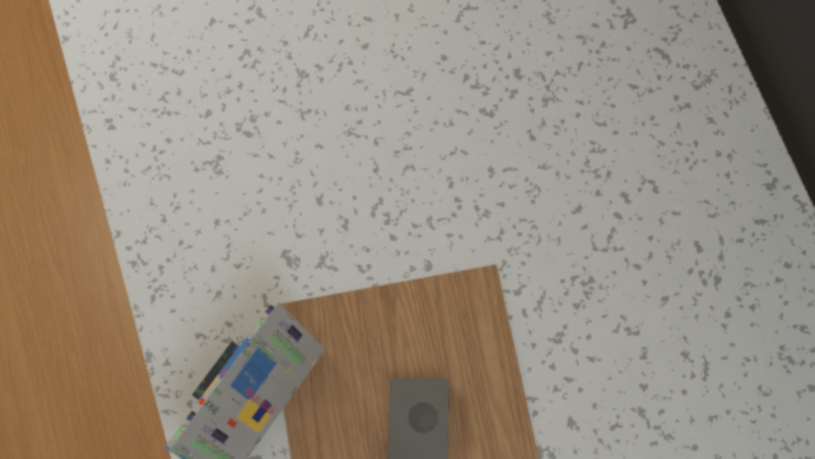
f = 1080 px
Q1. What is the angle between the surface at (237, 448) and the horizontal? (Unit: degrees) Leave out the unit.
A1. 67

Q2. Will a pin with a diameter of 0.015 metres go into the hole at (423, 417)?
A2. yes

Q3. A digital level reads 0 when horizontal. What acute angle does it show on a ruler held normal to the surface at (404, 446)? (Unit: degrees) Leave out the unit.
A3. 90

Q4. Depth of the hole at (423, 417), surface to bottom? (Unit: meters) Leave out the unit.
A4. 0.007

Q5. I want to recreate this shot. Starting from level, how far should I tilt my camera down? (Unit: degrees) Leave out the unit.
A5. 73

